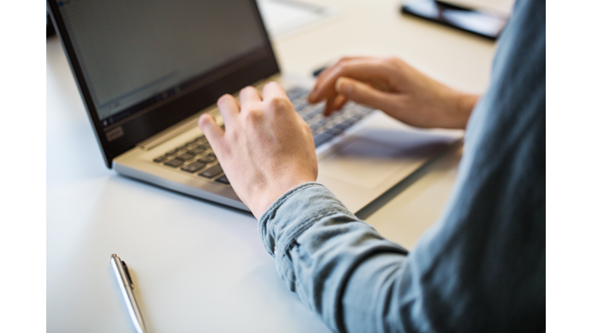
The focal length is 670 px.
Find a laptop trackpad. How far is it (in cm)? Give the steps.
Position in the image: (362, 163)
Edges: (319, 166), (405, 161)
Apparent size = sqrt((405 - 319)**2 + (166 - 161)**2) = 86 px
Physical size ~ 9.3 cm
Depth = focal length * physical size / apparent size = 670 * 9.3 / 86 = 72.5 cm
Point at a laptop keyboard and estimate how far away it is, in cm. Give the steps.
Position in the image: (311, 113)
Edges: (153, 161), (371, 109)
Apparent size = sqrt((371 - 153)**2 + (161 - 109)**2) = 224 px
Physical size ~ 25.5 cm
Depth = focal length * physical size / apparent size = 670 * 25.5 / 224 = 76.3 cm
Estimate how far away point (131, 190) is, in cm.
69.9
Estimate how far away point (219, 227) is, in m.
0.647
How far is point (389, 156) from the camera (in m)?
0.740
